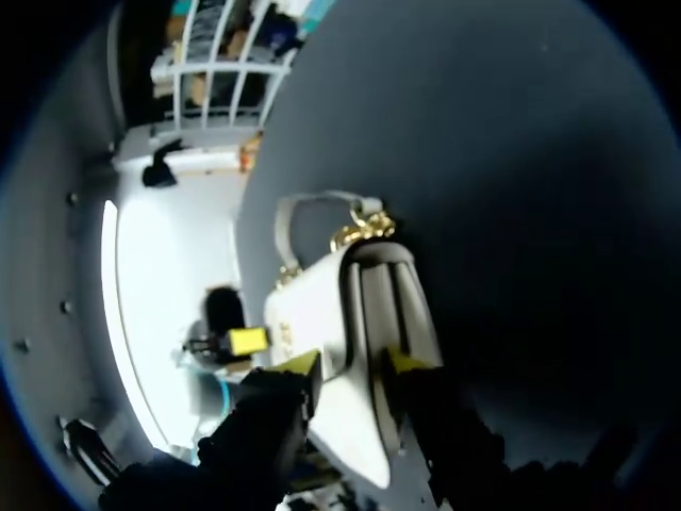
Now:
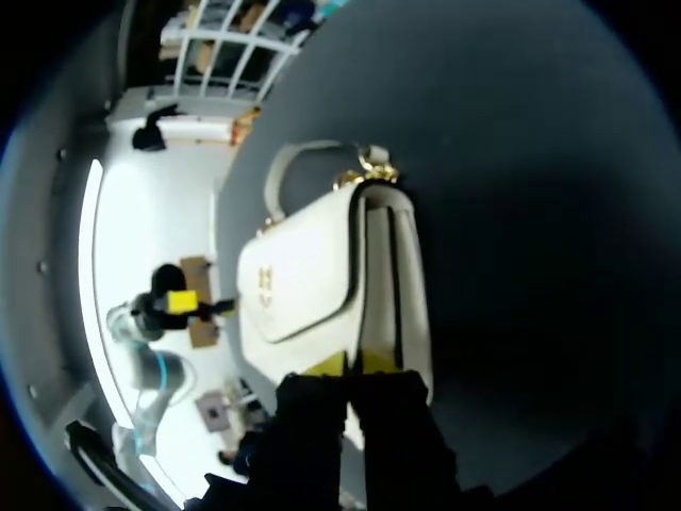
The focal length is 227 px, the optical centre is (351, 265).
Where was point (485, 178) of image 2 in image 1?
[480, 227]
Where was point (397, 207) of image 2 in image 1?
[396, 259]
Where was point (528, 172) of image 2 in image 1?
[524, 219]
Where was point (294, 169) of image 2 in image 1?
[299, 214]
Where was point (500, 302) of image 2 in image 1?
[499, 349]
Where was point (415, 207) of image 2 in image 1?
[415, 254]
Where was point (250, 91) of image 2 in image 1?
[251, 116]
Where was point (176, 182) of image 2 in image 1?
[192, 215]
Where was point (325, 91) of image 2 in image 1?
[315, 129]
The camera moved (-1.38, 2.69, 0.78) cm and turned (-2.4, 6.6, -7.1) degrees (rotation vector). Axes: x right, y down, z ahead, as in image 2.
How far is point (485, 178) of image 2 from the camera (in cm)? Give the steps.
Same point in image 1: (480, 227)
Lens distortion: too large to triangulate
Estimated depth: about 8.8 cm
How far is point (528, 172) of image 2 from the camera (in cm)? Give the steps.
Same point in image 1: (524, 219)
Lens distortion: too large to triangulate
Estimated depth: about 7.1 cm
